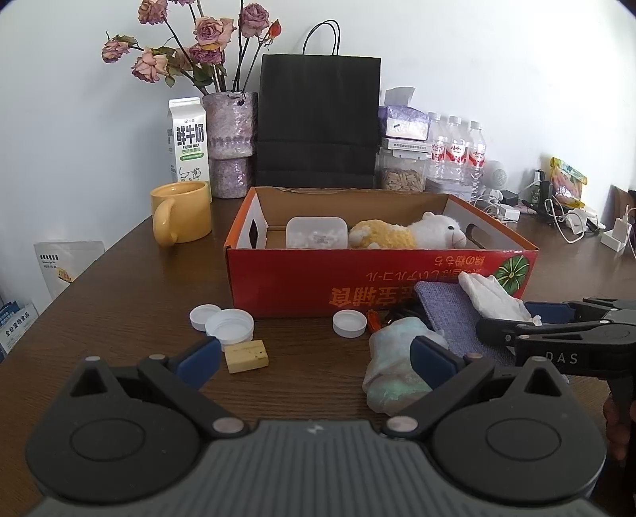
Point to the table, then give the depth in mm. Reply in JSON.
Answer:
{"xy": [131, 286], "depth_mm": 302}

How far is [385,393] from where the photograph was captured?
0.16m

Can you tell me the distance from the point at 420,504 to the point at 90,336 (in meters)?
0.30

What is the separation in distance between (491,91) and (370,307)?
0.75m

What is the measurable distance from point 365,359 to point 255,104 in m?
0.56

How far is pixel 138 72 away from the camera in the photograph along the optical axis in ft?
1.26

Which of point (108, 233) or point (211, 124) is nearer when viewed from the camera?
point (211, 124)

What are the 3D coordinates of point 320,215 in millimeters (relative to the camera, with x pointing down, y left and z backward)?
(-77, -6, -455)

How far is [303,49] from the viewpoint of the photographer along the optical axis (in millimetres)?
558

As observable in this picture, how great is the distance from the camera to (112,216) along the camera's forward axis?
0.75 meters

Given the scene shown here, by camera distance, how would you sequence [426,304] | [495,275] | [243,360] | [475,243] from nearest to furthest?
[243,360], [426,304], [495,275], [475,243]

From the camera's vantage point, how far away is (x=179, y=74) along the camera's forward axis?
46.1cm

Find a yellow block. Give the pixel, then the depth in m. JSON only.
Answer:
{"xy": [247, 351], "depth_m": 0.211}

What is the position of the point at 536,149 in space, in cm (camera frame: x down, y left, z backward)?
(-35.4, -67.1, -67.1)

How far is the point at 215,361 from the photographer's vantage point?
0.12 meters

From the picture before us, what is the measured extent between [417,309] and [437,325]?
0.04m

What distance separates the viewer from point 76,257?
798 millimetres

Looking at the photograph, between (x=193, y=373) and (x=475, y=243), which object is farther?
(x=475, y=243)

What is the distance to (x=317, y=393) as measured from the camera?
19.4 centimetres
